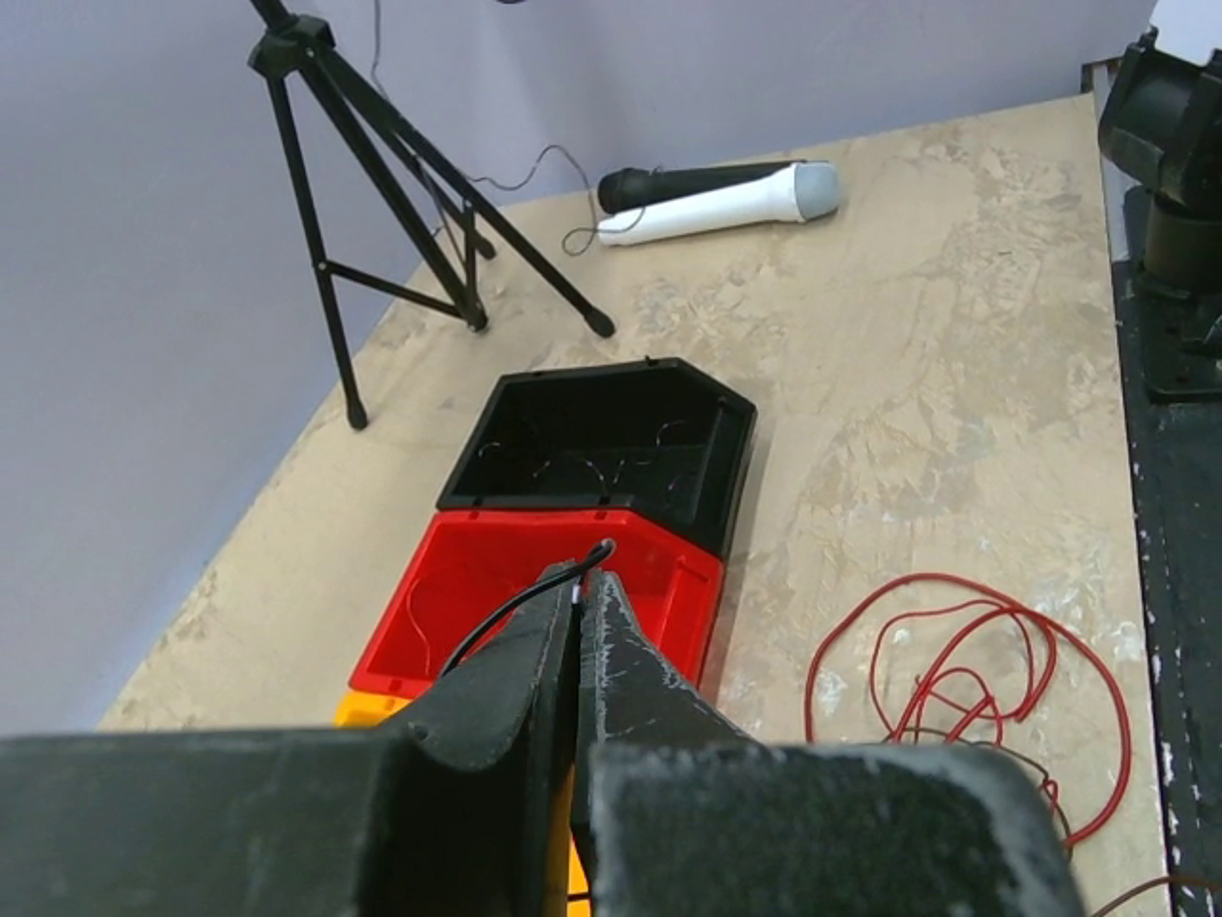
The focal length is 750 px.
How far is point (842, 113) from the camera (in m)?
0.725
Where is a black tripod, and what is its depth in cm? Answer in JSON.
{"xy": [298, 42], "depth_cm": 51.9}
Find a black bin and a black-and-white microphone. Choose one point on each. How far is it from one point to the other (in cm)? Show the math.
Black bin: pixel (646, 438), depth ≈ 53.6 cm
Black-and-white microphone: pixel (799, 191), depth ≈ 62.8 cm
Difference across the image ≈ 25.0 cm
Depth difference = 62.8 − 53.6 = 9.2 cm
Total distance = √(difference across the image² + depth difference²) = √(25.0² + 9.2²) = 26.6 cm
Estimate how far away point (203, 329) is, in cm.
70.3
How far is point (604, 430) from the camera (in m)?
0.541
